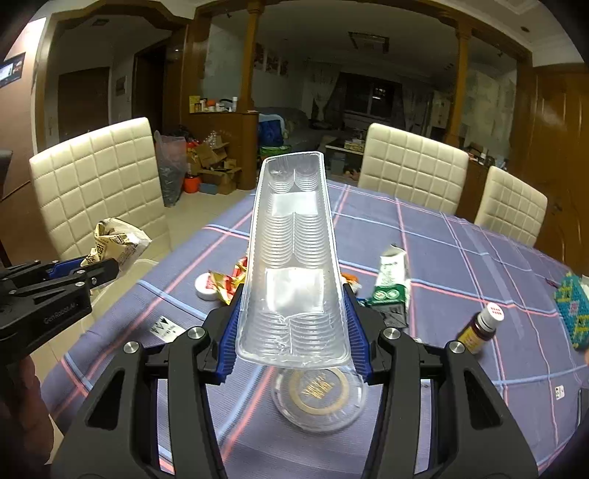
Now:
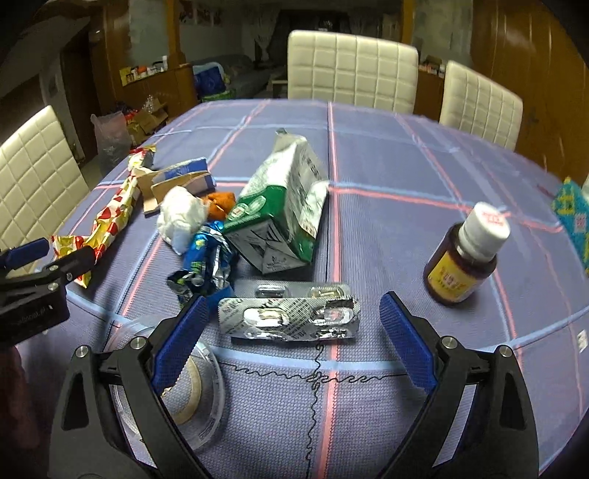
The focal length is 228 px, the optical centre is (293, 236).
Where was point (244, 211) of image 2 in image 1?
[385, 296]
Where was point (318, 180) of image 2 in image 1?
[406, 278]
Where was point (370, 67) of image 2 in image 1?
[429, 166]
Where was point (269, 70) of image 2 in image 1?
[323, 131]
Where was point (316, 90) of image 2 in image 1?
[383, 180]
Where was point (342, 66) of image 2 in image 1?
[407, 163]
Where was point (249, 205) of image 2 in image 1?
[387, 293]
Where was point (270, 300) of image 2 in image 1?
hidden
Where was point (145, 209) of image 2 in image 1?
hidden
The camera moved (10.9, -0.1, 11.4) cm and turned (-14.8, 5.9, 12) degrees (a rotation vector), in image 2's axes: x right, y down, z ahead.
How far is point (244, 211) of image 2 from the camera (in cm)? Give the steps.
Same point in image 1: (385, 296)
Lens distortion: too large to triangulate
Depth: about 12.9 cm
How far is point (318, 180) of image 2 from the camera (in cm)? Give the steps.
Same point in image 1: (406, 278)
Lens distortion: too large to triangulate
Depth: about 19.3 cm
